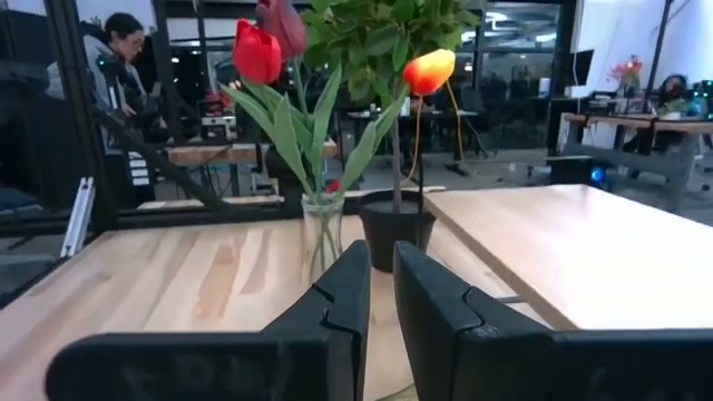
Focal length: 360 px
please estimate depth for the person at x=117, y=45
[centimeters] No need to be exact. Write "unknown" for anything that's not in the picture.
Answer: About 193 cm from the camera.
